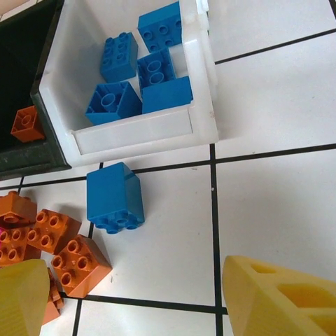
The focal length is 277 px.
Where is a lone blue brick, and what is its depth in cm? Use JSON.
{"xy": [115, 197], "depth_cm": 19.3}
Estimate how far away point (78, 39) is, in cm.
25.3
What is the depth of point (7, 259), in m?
0.230
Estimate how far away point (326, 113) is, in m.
0.184
